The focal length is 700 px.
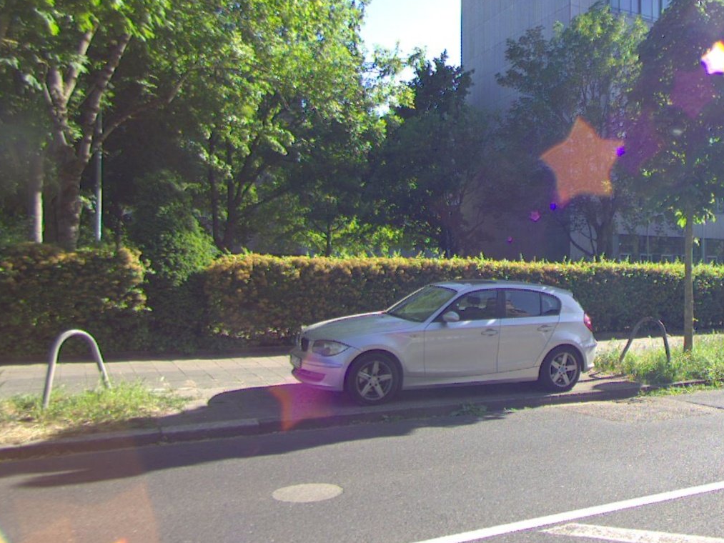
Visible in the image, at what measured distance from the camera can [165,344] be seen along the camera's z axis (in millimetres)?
12263

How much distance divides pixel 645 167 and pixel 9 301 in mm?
10147

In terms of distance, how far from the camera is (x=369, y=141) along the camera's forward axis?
2546 centimetres

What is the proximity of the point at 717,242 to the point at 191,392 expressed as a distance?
4603 centimetres

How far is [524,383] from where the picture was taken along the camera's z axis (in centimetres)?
959

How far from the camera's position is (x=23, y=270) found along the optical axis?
1155 centimetres

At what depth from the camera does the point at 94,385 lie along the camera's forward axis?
9836 millimetres

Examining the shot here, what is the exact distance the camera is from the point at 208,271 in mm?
12538

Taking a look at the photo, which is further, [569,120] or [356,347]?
[569,120]

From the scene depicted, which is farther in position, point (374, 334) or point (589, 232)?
point (589, 232)

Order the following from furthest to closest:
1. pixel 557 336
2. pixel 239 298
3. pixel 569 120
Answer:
1. pixel 569 120
2. pixel 239 298
3. pixel 557 336

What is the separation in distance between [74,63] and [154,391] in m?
3.77

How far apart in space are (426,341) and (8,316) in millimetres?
6535

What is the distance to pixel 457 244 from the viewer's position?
43889 millimetres

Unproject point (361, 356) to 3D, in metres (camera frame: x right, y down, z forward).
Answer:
(0.01, 0.97, 8.42)

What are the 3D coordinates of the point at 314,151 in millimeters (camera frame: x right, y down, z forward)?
(-1550, -3946, 24660)

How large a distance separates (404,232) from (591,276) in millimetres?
38273

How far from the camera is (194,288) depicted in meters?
12.7

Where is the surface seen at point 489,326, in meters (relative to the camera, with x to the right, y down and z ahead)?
(1.64, 0.67, 8.85)

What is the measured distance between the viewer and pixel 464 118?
37740mm

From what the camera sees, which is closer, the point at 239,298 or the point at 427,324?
the point at 427,324

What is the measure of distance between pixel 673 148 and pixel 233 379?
7.44 m

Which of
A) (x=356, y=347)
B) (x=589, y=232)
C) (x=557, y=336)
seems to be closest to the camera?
(x=356, y=347)
